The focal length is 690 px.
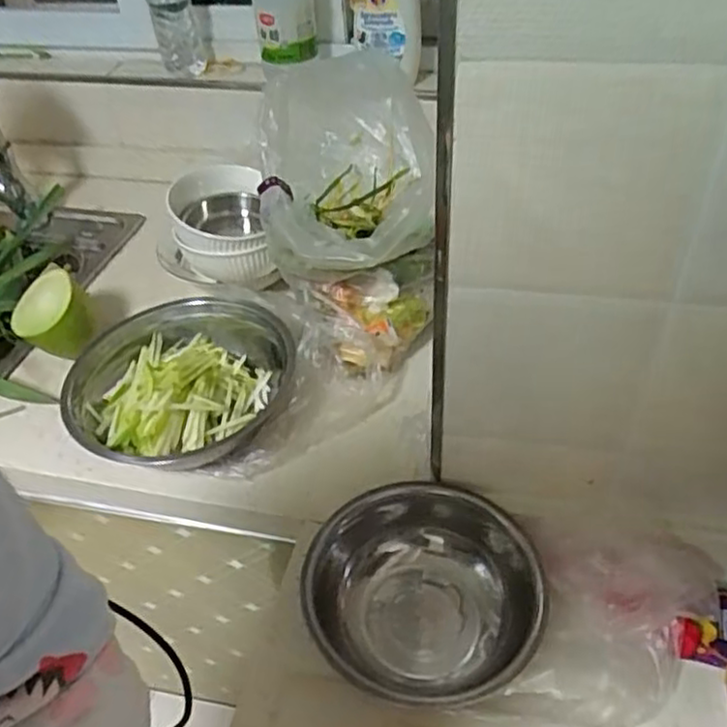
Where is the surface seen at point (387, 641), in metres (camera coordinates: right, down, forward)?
(0.020, 0.229, 0.572)

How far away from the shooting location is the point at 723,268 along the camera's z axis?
42.7cm

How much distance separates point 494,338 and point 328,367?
1.009 feet

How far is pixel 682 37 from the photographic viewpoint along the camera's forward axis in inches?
13.93

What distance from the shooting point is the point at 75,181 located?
3.998 feet

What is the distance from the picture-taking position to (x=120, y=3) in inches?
41.79

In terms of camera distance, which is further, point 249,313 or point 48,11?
point 48,11

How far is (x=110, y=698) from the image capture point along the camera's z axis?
12.93 inches

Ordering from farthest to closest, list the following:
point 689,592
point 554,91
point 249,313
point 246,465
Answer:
point 249,313, point 246,465, point 689,592, point 554,91

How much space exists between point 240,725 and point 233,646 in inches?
19.89

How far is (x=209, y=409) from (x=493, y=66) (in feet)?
1.545

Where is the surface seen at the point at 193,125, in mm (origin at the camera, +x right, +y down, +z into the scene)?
(-276, -386, 1120)

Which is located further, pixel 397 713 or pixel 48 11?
pixel 48 11

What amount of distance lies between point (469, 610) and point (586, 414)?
194 millimetres

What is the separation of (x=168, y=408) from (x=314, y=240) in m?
0.222

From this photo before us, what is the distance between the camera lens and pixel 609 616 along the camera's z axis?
1.613ft

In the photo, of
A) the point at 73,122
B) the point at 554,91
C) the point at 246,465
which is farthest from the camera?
the point at 73,122

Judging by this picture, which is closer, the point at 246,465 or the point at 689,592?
the point at 689,592

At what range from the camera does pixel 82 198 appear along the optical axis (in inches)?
48.30

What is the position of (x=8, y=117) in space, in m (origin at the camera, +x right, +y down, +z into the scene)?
(-0.616, -0.427, 1.203)

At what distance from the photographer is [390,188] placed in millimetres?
733

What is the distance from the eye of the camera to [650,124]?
1.252 feet

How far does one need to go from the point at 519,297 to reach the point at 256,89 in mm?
713
